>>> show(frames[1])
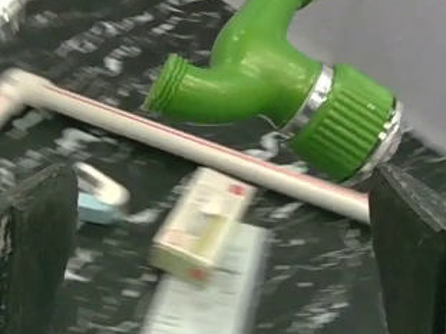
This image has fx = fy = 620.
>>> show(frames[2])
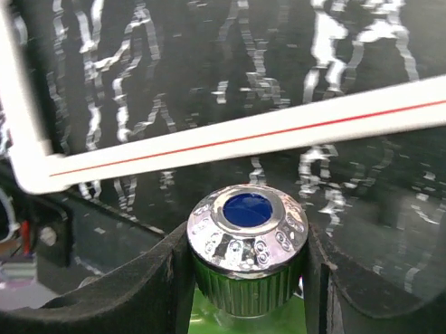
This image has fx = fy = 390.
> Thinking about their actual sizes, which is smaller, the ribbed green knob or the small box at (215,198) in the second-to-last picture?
the ribbed green knob
